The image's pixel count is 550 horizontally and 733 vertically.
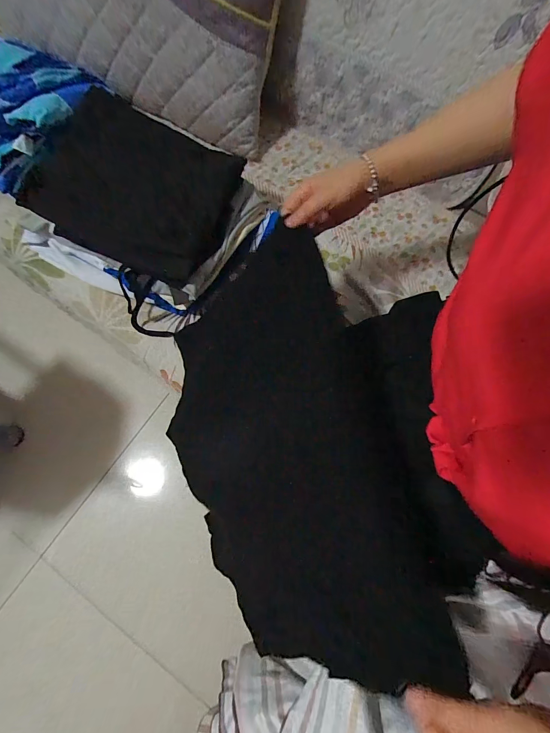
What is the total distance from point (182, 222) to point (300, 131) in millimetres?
394

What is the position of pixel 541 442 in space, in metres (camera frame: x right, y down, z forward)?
(0.151, 0.043, 0.190)

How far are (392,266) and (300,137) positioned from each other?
1.171ft

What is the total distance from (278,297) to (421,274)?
0.939ft

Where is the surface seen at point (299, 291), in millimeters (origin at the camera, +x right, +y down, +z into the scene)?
(45, -138, 620)

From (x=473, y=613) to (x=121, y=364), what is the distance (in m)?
0.963

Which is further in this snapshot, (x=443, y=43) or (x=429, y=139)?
(x=443, y=43)

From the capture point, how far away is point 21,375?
109.0 cm

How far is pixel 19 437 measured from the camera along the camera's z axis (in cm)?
100.5

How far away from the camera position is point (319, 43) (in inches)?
24.55

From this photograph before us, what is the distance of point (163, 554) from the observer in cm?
99.5

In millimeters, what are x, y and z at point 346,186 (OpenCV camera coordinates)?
(89, -224, 422)

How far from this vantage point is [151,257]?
0.533 meters

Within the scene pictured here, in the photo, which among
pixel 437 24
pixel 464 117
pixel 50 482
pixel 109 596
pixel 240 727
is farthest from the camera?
pixel 50 482

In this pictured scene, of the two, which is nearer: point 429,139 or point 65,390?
point 429,139

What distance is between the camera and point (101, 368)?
1.036m

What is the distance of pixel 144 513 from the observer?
1.000 m

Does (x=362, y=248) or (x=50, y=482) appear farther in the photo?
(x=50, y=482)

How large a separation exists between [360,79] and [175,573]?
4.165 feet

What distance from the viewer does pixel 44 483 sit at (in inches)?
40.40

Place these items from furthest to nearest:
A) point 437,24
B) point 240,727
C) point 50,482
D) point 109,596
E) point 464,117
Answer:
1. point 50,482
2. point 109,596
3. point 437,24
4. point 240,727
5. point 464,117

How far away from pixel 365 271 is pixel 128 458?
33.14 inches

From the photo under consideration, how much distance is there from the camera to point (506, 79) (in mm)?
343
